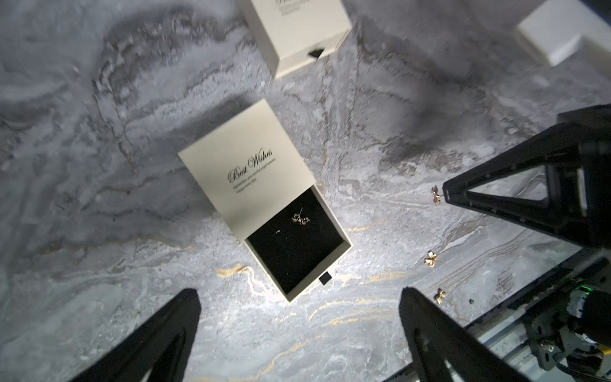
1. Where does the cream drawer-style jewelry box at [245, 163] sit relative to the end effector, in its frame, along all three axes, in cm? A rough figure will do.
left 4, up 2 and forward 9
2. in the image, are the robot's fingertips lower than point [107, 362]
no
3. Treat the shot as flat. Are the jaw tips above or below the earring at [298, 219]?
below
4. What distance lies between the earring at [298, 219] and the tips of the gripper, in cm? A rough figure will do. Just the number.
9
